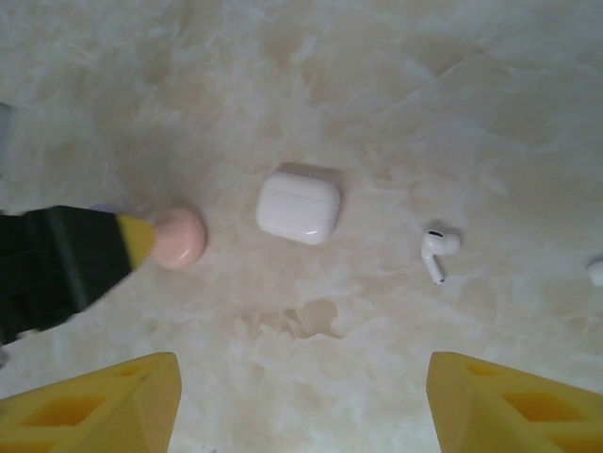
Input: How far ahead of the fingertips is the white case near x=299, y=208, measured along the gripper's pointing direction?
Output: about 0.163 m
Input: Please say if the white earbud near x=437, y=249 is on the left or right of the tool.
Output: right
Input: So if I just push forward from here, do I pass within 0.042 m of the white case near x=299, y=208?
Output: yes
